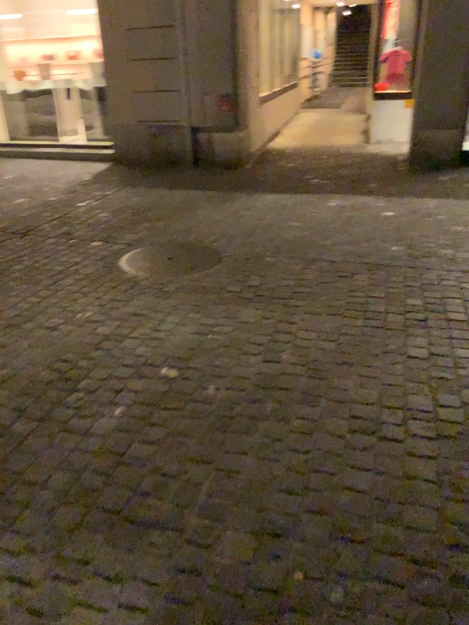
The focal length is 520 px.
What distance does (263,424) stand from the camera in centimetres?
196

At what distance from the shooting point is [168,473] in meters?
1.74

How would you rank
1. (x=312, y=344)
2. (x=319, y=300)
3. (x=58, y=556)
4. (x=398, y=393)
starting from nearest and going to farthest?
(x=58, y=556)
(x=398, y=393)
(x=312, y=344)
(x=319, y=300)

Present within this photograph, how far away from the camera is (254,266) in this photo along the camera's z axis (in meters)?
3.55

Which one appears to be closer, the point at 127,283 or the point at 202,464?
the point at 202,464

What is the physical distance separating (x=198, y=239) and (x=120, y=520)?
284 cm

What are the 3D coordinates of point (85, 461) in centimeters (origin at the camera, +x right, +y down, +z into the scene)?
(-52, 54, 181)

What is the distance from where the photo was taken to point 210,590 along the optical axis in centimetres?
137

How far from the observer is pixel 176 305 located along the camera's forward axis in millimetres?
2971

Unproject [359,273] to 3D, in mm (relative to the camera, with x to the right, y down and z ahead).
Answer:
(817, -210, 3369)

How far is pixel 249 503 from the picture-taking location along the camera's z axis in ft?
5.33

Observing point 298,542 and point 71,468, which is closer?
point 298,542

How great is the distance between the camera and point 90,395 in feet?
7.07

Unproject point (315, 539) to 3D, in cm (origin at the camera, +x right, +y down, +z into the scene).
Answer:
(24, 68, 150)

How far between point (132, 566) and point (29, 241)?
10.8 feet

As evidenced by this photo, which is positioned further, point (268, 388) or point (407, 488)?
point (268, 388)

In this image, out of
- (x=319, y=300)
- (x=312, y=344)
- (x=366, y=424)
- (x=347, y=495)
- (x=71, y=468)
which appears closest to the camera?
(x=347, y=495)

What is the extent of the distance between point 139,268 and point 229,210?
1.62 meters

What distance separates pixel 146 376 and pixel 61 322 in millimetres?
787

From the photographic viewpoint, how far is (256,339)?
8.40ft

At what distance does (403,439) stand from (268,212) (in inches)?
127

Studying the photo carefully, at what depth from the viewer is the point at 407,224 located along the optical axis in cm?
432

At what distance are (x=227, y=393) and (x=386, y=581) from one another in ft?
3.13
